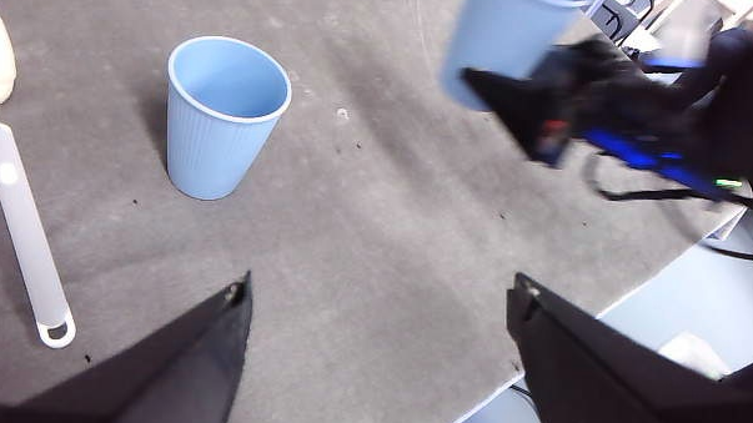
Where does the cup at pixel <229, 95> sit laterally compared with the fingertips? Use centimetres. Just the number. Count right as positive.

-11.9

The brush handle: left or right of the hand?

left

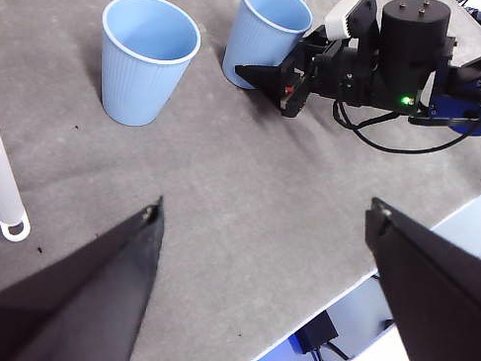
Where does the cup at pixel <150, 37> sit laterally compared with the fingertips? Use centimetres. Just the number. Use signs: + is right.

-11.2

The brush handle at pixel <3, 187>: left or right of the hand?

left

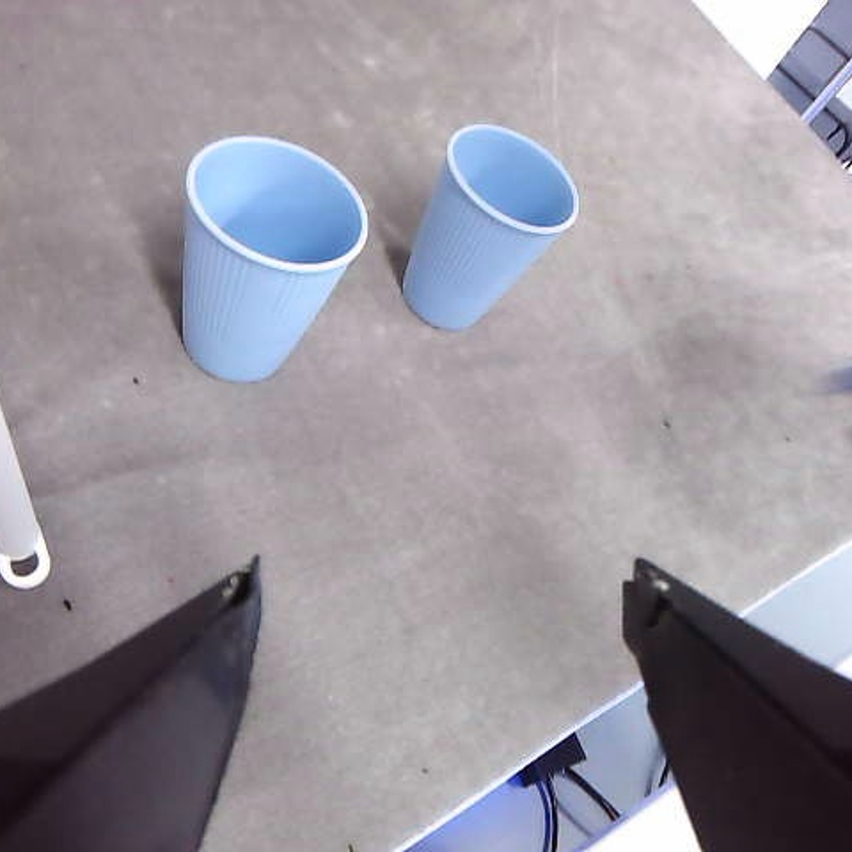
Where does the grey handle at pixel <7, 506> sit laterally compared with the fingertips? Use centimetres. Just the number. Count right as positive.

-18.2

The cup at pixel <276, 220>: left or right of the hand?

left

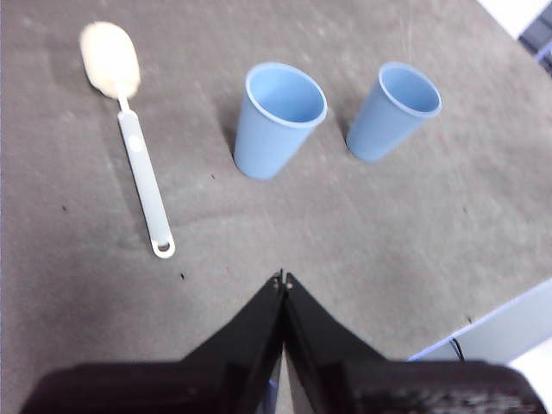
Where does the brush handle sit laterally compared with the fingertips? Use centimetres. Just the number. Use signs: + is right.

-14.1

